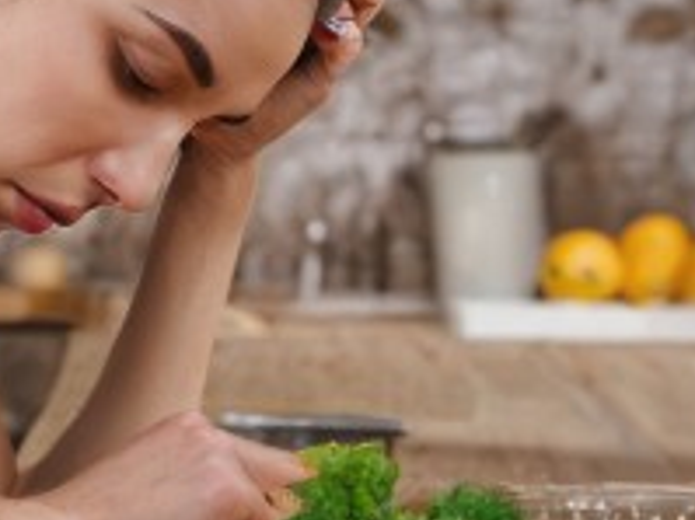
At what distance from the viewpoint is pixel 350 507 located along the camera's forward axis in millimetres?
916

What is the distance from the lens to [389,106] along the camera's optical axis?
4.43 metres

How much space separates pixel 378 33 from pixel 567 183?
0.44 metres

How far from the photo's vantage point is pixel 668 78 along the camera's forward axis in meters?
4.46

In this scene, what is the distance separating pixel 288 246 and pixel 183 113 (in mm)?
3195

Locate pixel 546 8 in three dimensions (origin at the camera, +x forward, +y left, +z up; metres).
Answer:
(4.45, -0.36, 0.46)

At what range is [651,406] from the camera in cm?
219

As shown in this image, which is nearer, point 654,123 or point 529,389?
point 529,389

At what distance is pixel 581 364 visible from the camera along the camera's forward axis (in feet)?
8.68

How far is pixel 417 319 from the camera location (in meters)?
3.64

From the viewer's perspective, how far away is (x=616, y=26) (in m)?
4.45

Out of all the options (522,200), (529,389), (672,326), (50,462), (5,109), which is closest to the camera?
(5,109)

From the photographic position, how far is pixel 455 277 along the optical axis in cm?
395

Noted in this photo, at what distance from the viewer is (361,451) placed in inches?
37.7

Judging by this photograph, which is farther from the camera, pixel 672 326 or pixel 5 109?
pixel 672 326

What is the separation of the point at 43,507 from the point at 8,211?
8.9 inches

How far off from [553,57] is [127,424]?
114 inches

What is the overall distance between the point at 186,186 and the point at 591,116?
284 cm

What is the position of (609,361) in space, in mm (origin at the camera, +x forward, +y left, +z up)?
(2705, -289, -112)

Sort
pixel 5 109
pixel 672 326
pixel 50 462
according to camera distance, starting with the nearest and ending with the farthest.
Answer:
1. pixel 5 109
2. pixel 50 462
3. pixel 672 326

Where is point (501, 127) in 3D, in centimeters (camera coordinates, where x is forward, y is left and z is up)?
(437, -28, 24)

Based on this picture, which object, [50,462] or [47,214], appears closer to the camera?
[47,214]

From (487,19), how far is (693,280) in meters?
1.17
